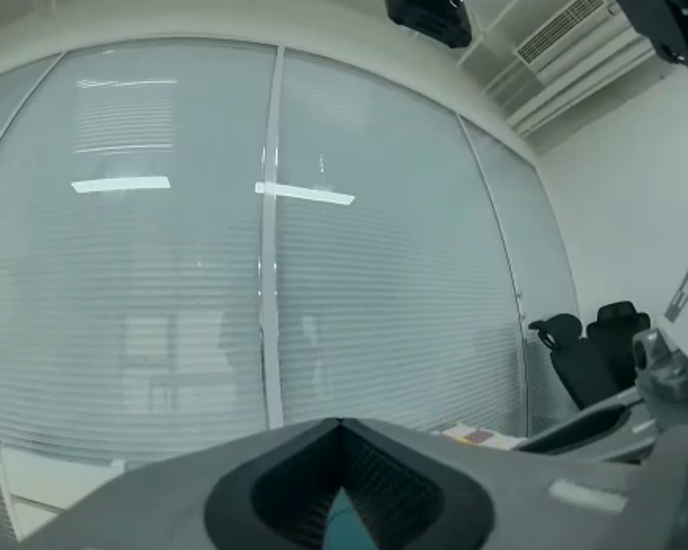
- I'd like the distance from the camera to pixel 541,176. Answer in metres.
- I'd estimate 1.641 m.
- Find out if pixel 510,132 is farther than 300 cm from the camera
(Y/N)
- N
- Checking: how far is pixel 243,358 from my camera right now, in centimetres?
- Approximately 45.7 cm.
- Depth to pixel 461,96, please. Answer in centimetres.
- Close to 138.4 cm.
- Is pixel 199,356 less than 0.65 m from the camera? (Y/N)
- Y
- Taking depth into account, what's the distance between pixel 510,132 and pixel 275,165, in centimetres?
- Approximately 202.4 cm.
